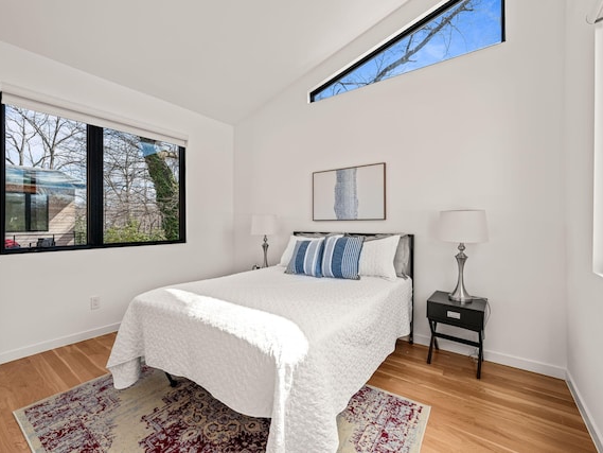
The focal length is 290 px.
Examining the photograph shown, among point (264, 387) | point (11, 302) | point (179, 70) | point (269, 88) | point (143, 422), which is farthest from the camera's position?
point (269, 88)

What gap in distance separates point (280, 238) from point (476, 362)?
2.39m

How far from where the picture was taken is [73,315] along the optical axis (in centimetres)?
272

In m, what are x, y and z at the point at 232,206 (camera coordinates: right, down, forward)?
(-1.04, -0.30, 4.34)

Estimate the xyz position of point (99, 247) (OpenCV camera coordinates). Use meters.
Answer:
(-2.08, 0.22, 2.93)

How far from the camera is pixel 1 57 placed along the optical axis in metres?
2.28

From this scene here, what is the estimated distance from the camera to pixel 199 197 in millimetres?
3868

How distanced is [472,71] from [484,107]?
34 cm

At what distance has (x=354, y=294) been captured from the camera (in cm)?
206

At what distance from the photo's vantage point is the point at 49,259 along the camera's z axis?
2564 millimetres

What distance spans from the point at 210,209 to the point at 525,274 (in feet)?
11.4

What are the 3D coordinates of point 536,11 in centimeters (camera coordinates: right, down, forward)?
(178, -163, 231)

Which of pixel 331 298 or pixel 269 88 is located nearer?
pixel 331 298

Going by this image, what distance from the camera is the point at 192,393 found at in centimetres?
195

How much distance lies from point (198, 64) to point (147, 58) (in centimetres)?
48

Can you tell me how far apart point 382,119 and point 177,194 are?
8.53 feet

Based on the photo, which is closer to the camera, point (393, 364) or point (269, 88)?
point (393, 364)

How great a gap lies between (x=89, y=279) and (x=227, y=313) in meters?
2.11

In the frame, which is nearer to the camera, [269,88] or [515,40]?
[515,40]

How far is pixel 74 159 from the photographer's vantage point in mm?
2795

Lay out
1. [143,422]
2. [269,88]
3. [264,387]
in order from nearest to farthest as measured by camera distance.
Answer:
[264,387] → [143,422] → [269,88]

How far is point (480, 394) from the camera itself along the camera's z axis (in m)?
2.01

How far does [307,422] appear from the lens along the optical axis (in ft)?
3.98
